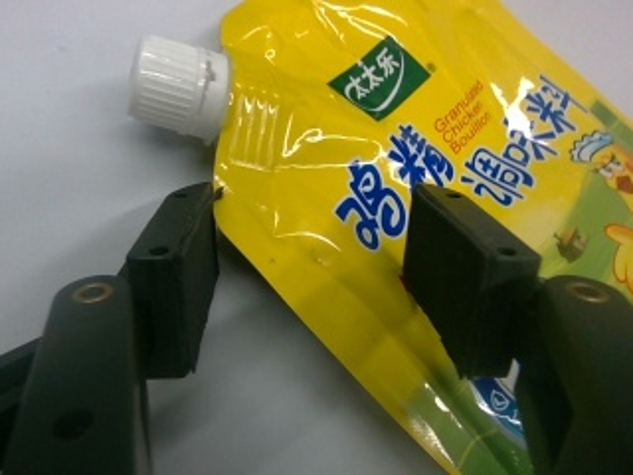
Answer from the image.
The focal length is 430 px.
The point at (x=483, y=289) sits 7.6 centimeters from the camera.
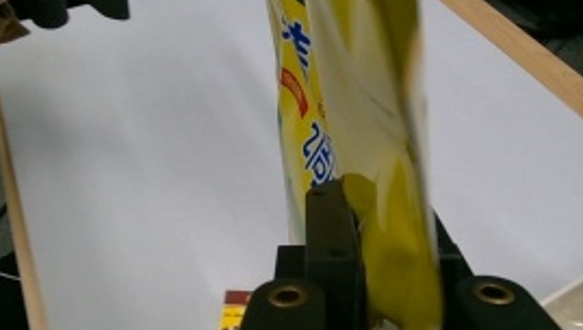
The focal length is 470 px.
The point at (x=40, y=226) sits 39.1 centimeters from the camera.
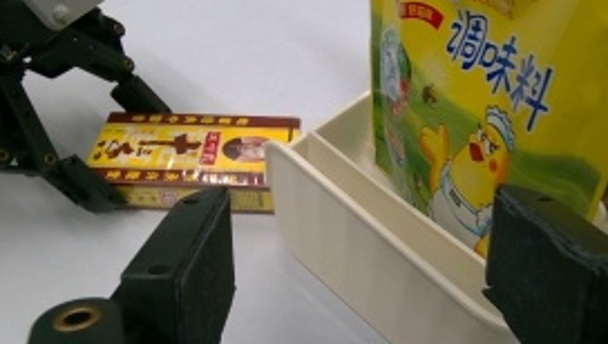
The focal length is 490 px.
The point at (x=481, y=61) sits 16.2 centimeters from the camera.
